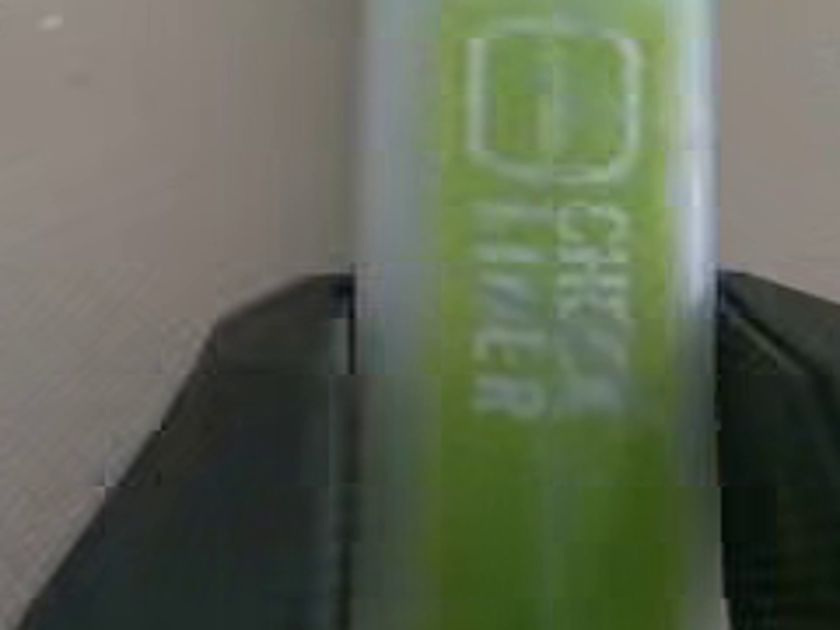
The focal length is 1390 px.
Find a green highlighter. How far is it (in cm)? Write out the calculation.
Pixel: (547, 173)
Opposite edges: (358, 264), (712, 264)
Size in the image = 712 − 358 = 354 px
Physical size ≈ 2.4 cm
Distance from the camera = focal length × physical size / size in the image = 1390 × 2.4 / 354 = 9.4 cm
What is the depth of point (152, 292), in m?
0.10
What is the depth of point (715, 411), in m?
0.09
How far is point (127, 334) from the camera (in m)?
0.10
